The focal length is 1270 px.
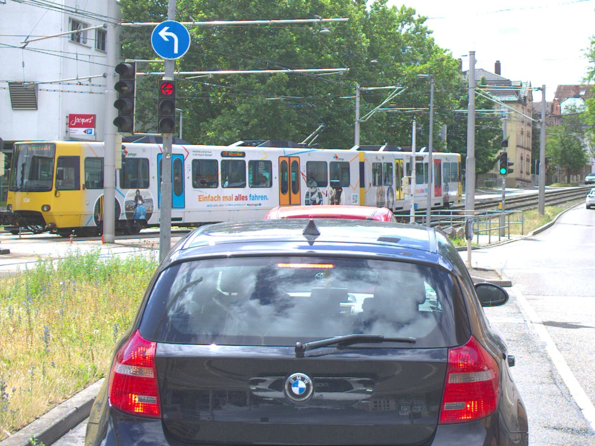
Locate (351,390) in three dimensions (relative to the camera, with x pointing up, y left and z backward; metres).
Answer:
(-0.57, -0.19, -4.34)

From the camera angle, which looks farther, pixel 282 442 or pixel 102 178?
pixel 102 178

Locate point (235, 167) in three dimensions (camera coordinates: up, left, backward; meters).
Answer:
(2.21, 2.45, -50.91)

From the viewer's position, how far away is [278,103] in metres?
70.1

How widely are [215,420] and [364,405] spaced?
52cm

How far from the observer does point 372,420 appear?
4381mm

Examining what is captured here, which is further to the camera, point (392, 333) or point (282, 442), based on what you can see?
point (392, 333)

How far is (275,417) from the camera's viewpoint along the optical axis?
441cm

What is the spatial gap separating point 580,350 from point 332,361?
9410mm

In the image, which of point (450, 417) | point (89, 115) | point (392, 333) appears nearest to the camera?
point (450, 417)

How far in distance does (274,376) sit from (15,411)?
3888 mm

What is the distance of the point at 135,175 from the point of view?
46.6m

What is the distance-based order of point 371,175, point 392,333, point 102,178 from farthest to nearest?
point 371,175, point 102,178, point 392,333

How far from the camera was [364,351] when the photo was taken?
437cm

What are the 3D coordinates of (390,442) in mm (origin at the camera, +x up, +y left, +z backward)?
(-737, -315, -4308)

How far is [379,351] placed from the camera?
442cm

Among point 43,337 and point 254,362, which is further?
point 43,337

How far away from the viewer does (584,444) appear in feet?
27.0

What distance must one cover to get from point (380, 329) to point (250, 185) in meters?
47.2

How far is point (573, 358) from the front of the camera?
12673 millimetres

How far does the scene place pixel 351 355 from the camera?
14.3 feet

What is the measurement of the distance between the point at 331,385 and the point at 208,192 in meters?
45.5

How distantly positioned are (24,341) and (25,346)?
189 millimetres
